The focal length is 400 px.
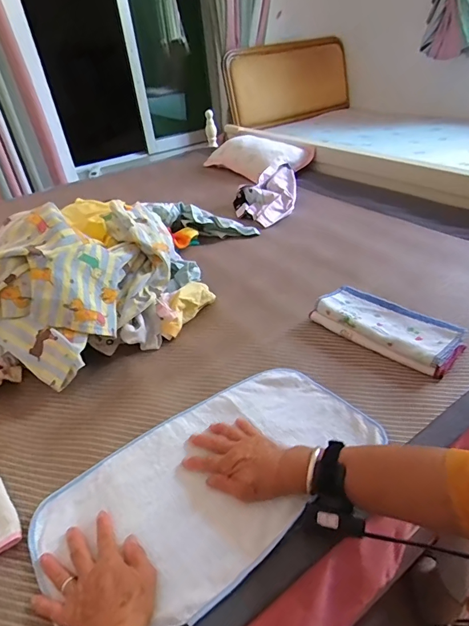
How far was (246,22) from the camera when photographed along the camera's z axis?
7.634 feet

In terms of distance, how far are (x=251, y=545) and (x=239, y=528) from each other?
0.027 metres

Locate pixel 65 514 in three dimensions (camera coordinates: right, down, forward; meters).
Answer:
(-0.225, 0.269, 0.532)

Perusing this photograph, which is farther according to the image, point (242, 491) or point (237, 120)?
point (237, 120)

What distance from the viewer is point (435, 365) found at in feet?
2.142

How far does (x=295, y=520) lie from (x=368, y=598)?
0.536 feet

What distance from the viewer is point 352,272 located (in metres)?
0.938

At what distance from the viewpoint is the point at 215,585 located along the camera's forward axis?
44.3 centimetres

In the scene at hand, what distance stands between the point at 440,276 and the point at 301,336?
0.376 metres

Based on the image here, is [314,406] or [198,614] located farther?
[314,406]

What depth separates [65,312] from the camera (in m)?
0.691

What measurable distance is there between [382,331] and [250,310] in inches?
10.48

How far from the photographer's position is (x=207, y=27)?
232.4 centimetres

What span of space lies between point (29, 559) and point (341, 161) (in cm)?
139.9

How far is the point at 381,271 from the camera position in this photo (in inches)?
36.62

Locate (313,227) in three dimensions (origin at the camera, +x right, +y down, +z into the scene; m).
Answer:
(0.229, -0.249, 1.156)

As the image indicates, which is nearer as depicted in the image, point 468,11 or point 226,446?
point 226,446

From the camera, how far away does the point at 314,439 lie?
594 mm

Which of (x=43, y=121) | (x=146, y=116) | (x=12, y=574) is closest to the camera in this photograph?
(x=12, y=574)

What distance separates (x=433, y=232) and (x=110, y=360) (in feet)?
2.804

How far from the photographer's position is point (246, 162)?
1516 millimetres

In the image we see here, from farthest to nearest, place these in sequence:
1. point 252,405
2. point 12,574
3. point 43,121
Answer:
1. point 43,121
2. point 252,405
3. point 12,574

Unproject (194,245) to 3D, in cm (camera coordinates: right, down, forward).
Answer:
(-11.3, -19.1, 113.8)
